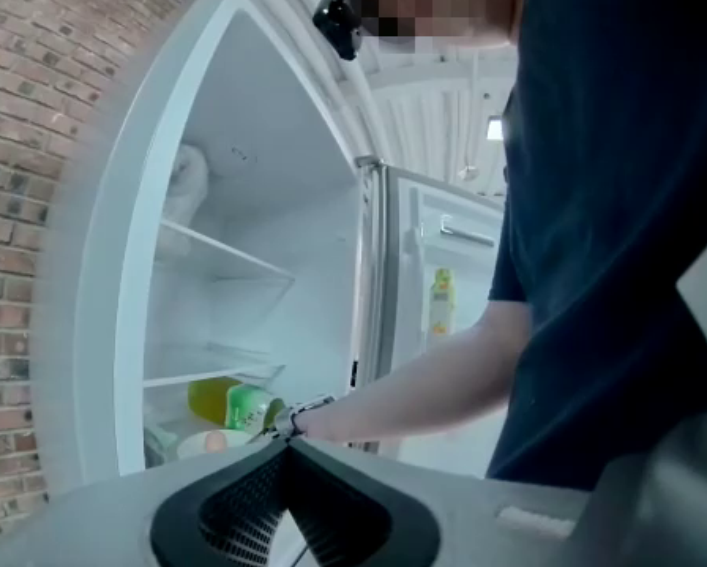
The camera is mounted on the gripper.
> So which is further, point (142,206) or the open fridge seen at (250,190)? Tell me briefly.
The more distant is the open fridge seen at (250,190).
> Is the gap between the camera and point (128,253) smaller than 4 centimetres? Write 1 for yes and 0 for no.
0
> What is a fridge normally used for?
Keeping food and drinks cold
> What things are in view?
An open fridge with shelves, a green-labelled bottle on its side, an egg-like object, a yellow bottle in the door, a brick wall, and a person in a dark shirt.
> Estimate the real-world distance between the open fridge seen at (250,190) and point (341,147). Give it in cm. Tell me briefly.
Approximately 24.1 centimetres.
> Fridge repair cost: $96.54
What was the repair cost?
$96.54
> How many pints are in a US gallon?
8 pints
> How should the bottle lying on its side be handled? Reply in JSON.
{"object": "bottle", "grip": "firm but gentle, around the body", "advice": "check the cap is closed, lift slowly and avoid knocking nearby items"}
